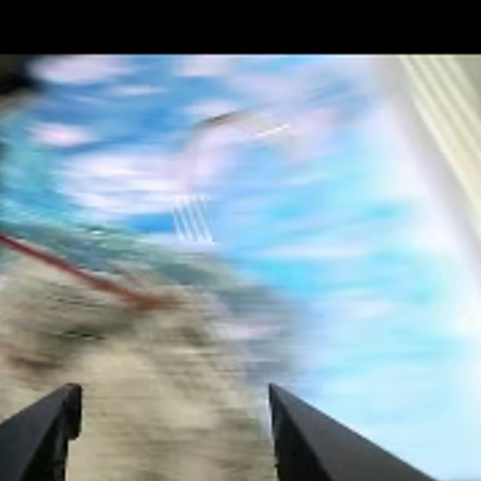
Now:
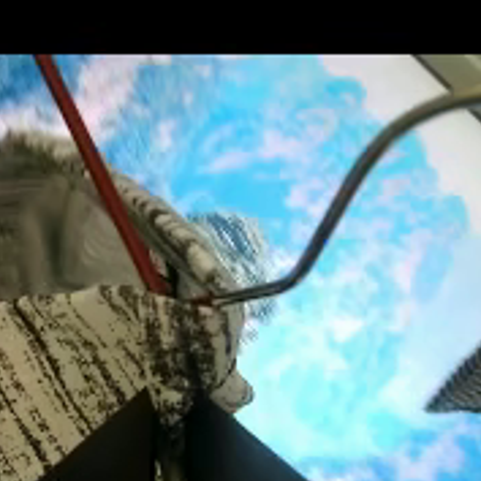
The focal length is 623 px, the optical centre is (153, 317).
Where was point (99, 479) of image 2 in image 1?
on the gripper
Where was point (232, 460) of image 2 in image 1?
on the gripper
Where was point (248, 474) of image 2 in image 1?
on the gripper
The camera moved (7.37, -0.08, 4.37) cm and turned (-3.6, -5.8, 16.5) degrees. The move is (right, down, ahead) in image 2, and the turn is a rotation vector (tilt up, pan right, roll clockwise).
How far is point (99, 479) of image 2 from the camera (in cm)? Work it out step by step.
Match in image 1: it moves with the camera, so can't triangulate
Estimated depth: about 11.1 cm
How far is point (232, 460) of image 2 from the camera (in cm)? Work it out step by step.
Match in image 1: it moves with the camera, so can't triangulate
Estimated depth: about 12.1 cm
